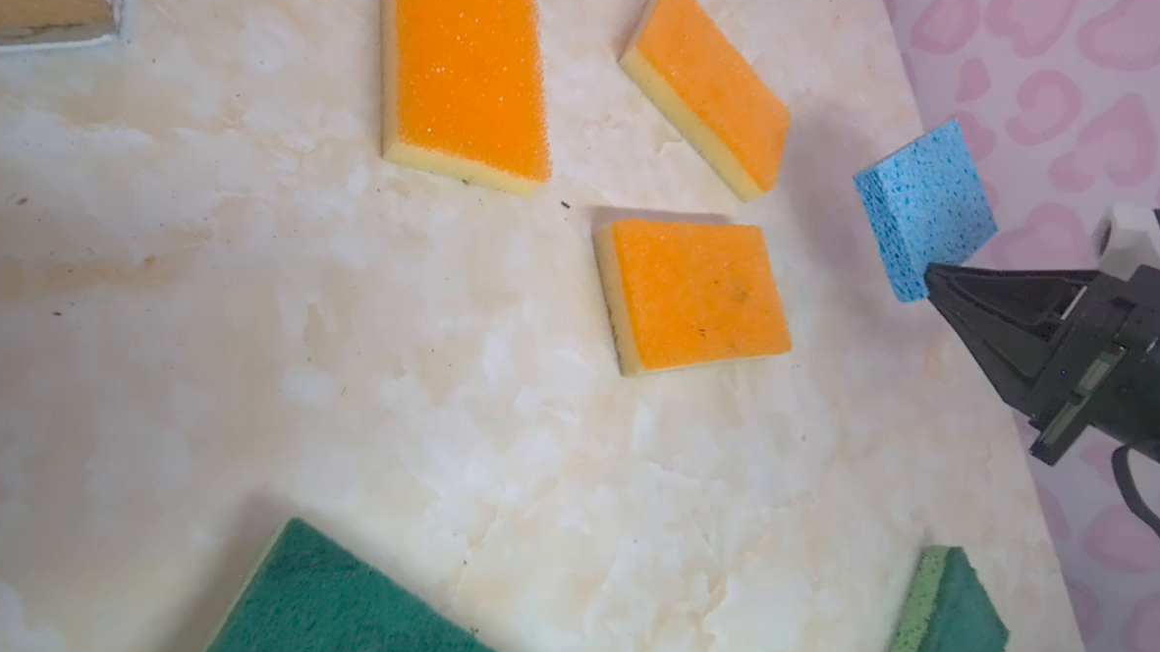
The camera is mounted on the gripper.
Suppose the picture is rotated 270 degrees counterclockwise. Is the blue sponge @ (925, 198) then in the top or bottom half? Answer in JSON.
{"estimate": "bottom"}
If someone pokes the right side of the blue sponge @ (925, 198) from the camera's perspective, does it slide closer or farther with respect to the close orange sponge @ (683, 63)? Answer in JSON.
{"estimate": "closer"}
